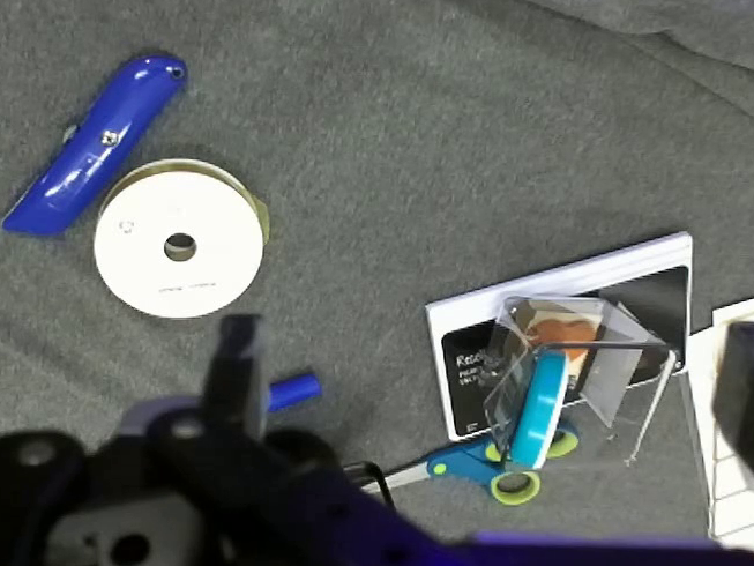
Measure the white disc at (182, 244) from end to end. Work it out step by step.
Physical size ≈ 10.1 cm
Edges: (96, 227), (260, 260)
Size in pixels = √((260 - 96)² + (260 - 227)²) = 167 px
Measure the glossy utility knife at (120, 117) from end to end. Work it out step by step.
Physical size ≈ 13.5 cm
Edges: (32, 234), (169, 55)
Size in pixels = √((169 - 32)² + (234 - 55)²) = 225 px
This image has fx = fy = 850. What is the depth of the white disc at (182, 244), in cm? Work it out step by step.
Depth = focal length × physical size / size in pixels = 850 × 10.1 / 167 = 51.4 cm
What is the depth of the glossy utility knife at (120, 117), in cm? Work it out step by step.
Depth = focal length × physical size / size in pixels = 850 × 13.5 / 225 = 51.0 cm
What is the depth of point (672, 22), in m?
0.518
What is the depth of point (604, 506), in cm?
75.7
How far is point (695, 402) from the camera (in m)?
0.713
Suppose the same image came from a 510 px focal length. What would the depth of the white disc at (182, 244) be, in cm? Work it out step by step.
Depth = focal length × physical size / size in pixels = 510 × 10.1 / 167 = 30.8 cm
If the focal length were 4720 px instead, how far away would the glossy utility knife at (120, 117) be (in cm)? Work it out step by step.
Depth = focal length × physical size / size in pixels = 4720 × 13.5 / 225 = 283.2 cm
